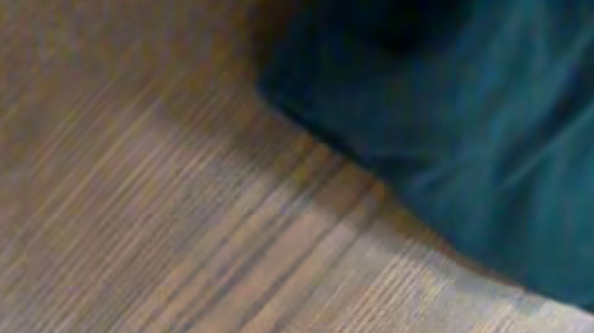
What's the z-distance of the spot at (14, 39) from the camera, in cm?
16 cm
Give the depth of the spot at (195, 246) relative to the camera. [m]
0.19 m
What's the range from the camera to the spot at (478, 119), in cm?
18 cm
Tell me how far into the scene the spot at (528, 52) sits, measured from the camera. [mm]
176 mm
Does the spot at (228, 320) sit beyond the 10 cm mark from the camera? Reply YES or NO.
YES
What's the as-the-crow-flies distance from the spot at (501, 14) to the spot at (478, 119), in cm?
3 cm
